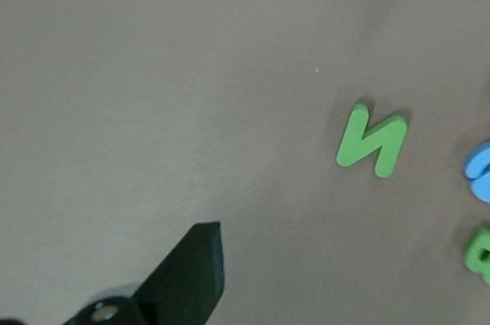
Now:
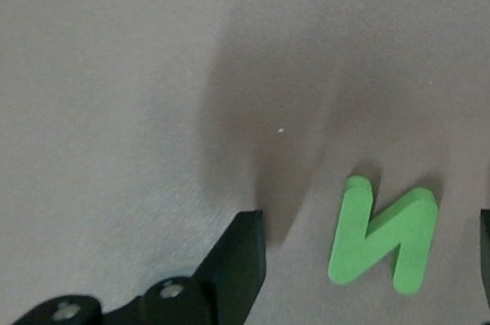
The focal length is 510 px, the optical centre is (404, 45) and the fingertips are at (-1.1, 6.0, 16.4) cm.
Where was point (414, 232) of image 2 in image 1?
[390, 140]
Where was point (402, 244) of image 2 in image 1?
[383, 146]
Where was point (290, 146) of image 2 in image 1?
[321, 81]
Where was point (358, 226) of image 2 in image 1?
[358, 132]
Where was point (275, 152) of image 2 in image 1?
[312, 83]
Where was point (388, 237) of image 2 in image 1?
[374, 141]
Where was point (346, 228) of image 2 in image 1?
[350, 133]
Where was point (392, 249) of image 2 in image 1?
[376, 149]
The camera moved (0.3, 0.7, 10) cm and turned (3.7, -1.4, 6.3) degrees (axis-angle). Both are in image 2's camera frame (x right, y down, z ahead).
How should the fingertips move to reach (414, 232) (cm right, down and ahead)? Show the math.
Same point in image 1: (390, 140)
Lens distortion: small
Corrected for the turn = (390, 140) rotated by (-3.7, 1.4, -6.3) degrees = (415, 175)
Shift in y = 175 - 232 = -57 px
Pixels from centre = 175 - 45 = 130 px
Depth = (focal length * move down - pixels from centre * move ahead) / shift = (510 * 0.7 - 130 * 10) / (-57) = (357 - 1300) / (-57) = -943 / (-57) = 16.5 cm
Right of the camera = (x - centre x) * depth / focal length = (414 - 404) * 16.5 / 510 = 0.3 cm
Down from the camera = (y - centre y) * depth / focal length = (232 - 45) * 16.5 / 510 = 6.0 cm
Offset = (right, down, depth) - fingertips = (0.3, 6.0, 16.5) - (-1.1, 6.0, 16.4) = (1.4, 0.0, 0.1) cm
Between the fingers? yes
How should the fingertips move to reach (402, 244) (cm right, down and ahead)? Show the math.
Same point in image 1: (383, 146)
Lens distortion: small
Corrected for the turn = (383, 146) rotated by (-3.7, 1.4, -6.3) degrees = (408, 182)
Shift in y = 182 - 244 = -62 px
Pixels from centre = 182 - 45 = 137 px
Depth = (focal length * move down - pixels from centre * move ahead) / shift = (510 * 0.7 - 137 * 10) / (-62) = (357 - 1370) / (-62) = -1013 / (-62) = 16.3 cm
Right of the camera = (x - centre x) * depth / focal length = (402 - 404) * 16.3 / 510 = -0.1 cm
Down from the camera = (y - centre y) * depth / focal length = (244 - 45) * 16.3 / 510 = 6.4 cm
Offset = (right, down, depth) - fingertips = (-0.1, 6.4, 16.3) - (-1.1, 6.0, 16.4) = (1.0, 0.4, -0.1) cm
Between the fingers? yes
